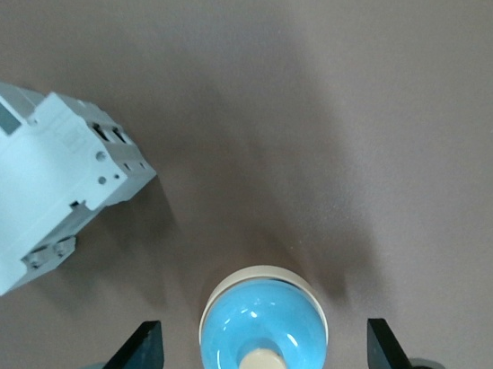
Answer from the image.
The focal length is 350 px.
How far is the blue bell at pixel (262, 339) from my fingertips? Tell me briefly.
=> My estimate: 1.9 centimetres.
